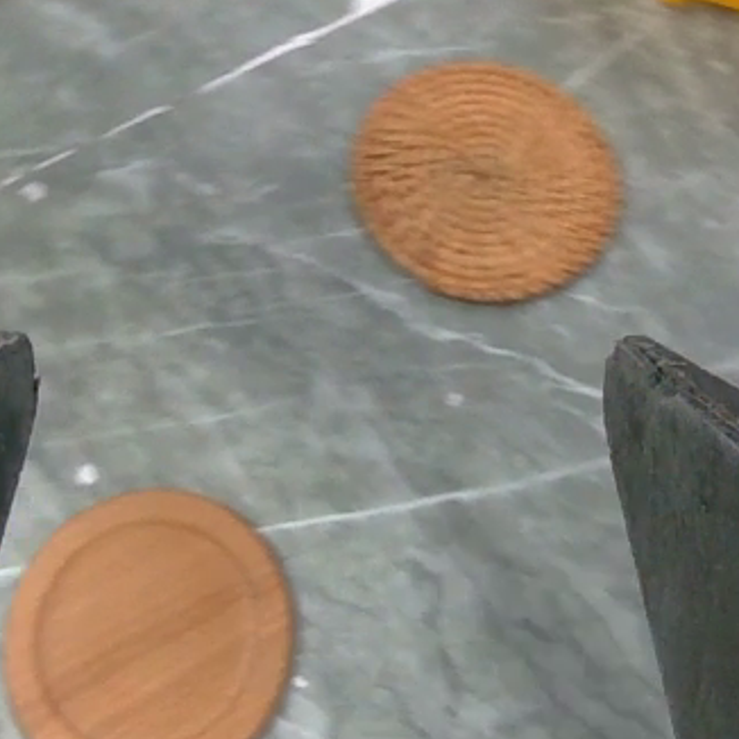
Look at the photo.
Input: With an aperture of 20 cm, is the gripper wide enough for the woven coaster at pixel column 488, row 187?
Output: Yes.
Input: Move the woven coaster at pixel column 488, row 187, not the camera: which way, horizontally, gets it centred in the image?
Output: Left.
